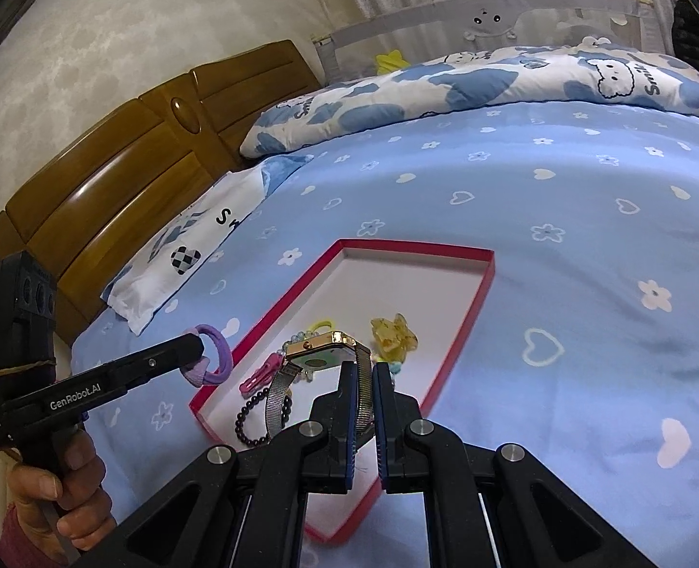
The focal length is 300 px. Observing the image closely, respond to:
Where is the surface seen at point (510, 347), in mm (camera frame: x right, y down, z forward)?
(131, 51, 214)

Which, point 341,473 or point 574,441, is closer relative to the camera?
point 341,473

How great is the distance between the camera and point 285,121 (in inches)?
40.92

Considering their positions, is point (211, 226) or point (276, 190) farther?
point (276, 190)

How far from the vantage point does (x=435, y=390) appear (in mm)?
203

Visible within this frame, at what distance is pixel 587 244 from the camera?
243mm

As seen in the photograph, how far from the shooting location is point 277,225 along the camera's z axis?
588mm

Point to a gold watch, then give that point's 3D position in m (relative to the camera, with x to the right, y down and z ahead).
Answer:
(328,354), at (-0.009, 0.031, 0.130)

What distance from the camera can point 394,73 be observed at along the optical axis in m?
0.90

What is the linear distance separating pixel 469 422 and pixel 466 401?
0.02m

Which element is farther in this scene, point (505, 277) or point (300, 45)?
point (300, 45)

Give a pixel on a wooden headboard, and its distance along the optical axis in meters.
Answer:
[128,165], 0.763 meters

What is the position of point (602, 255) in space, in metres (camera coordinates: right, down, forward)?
(0.261, -0.032, 0.226)

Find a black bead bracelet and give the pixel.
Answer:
(251,418)

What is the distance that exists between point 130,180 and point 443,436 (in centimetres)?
113.0

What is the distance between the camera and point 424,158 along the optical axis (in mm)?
549

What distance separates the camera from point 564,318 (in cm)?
20.6

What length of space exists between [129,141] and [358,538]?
1.20 meters

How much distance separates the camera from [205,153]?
38.90 inches

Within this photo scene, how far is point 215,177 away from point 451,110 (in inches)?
34.40
